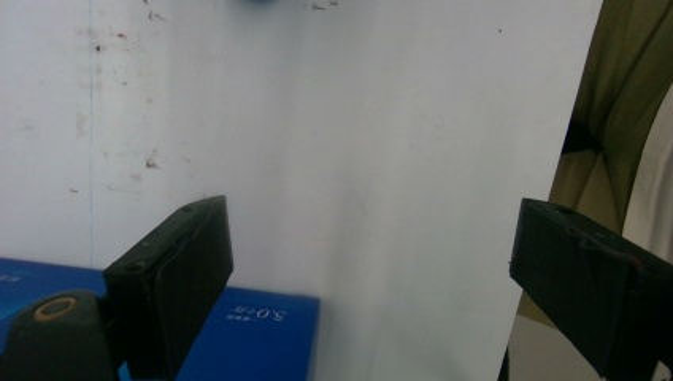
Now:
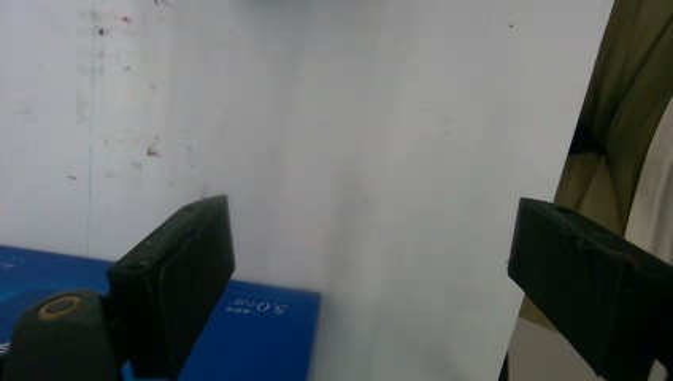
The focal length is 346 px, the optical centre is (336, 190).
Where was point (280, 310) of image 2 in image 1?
[279, 316]
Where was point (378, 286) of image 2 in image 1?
[376, 290]
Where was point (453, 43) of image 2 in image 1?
[443, 50]
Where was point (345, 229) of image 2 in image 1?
[342, 235]
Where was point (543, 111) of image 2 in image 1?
[535, 114]
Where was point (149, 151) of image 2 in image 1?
[148, 164]
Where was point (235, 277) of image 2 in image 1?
[234, 281]
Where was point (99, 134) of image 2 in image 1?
[98, 148]
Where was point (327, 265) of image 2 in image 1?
[326, 271]
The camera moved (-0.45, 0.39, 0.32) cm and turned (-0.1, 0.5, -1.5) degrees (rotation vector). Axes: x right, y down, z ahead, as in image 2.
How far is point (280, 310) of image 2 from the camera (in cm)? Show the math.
In image 1: (279, 316)
Lens distortion: small
Corrected for the turn = (279, 316) rotated by (0.1, -0.5, 1.5) degrees = (273, 314)
Shift in x = 273 − 280 = -7 px, too small to triangulate
Depth ≈ 20.3 cm
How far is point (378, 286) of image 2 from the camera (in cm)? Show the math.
In image 1: (376, 290)
Lens distortion: small
Corrected for the turn = (376, 290) rotated by (0.1, -0.5, 1.5) degrees = (370, 290)
Shift in x = 370 − 378 = -8 px, too small to triangulate
Depth ≈ 23.2 cm
